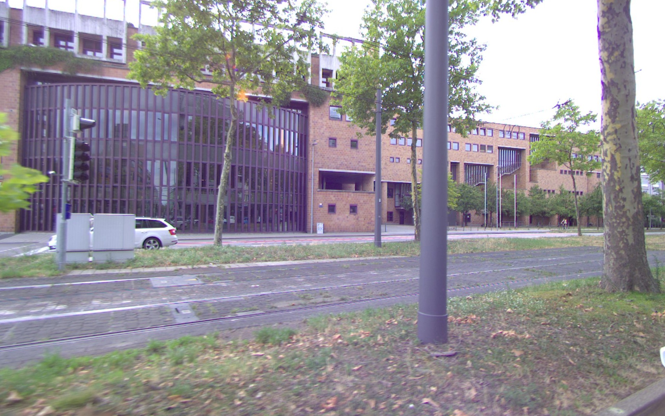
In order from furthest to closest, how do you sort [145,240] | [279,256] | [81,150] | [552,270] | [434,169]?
[145,240] > [279,256] > [552,270] > [81,150] > [434,169]

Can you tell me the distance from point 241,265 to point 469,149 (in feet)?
232

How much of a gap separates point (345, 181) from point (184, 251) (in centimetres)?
4086

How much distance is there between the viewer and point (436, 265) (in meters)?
3.85

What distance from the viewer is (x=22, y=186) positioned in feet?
9.31

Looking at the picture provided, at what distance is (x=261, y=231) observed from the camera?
3305 centimetres

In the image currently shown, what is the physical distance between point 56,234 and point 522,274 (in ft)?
43.6

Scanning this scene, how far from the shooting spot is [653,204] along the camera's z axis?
203 feet

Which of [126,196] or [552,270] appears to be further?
[126,196]

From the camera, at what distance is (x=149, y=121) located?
30.0 metres

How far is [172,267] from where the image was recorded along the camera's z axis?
1011 centimetres

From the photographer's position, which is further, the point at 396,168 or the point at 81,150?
the point at 396,168

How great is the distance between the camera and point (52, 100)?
28.7 metres

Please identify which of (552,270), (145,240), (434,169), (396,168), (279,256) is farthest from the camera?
(396,168)

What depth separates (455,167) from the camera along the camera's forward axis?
72.6 metres

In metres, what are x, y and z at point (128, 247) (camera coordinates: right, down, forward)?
(-6.52, 1.20, 11.41)

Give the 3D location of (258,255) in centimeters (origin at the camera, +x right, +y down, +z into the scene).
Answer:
(-265, 161, 1281)

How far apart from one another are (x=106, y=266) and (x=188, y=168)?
27.9m

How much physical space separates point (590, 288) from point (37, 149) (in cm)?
3655

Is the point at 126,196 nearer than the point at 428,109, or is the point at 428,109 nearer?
the point at 428,109

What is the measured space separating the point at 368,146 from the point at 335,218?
326 inches

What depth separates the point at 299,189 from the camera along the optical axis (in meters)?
36.5

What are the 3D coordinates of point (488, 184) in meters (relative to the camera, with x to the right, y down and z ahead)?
(25.75, -3.68, 59.74)
